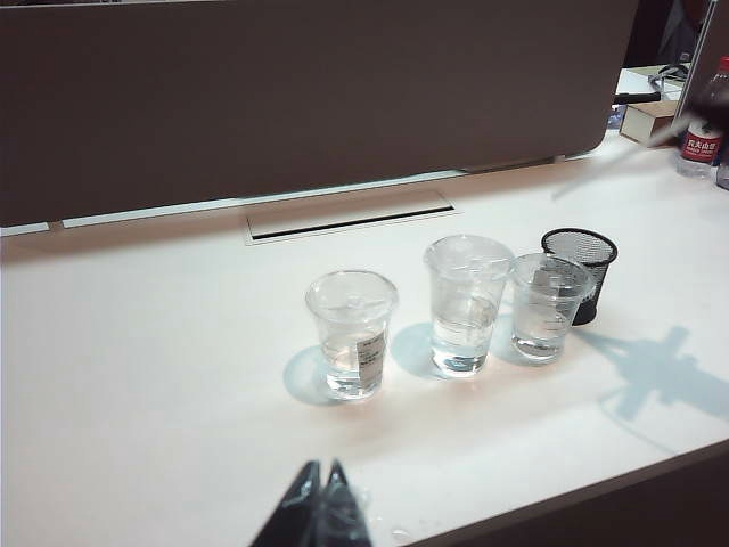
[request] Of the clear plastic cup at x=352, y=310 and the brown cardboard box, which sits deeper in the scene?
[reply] brown cardboard box
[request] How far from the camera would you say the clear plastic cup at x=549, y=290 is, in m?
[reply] 0.569
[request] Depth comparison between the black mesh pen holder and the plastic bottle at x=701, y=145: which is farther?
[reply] plastic bottle
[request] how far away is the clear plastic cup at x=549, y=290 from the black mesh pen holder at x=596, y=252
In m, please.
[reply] 0.138
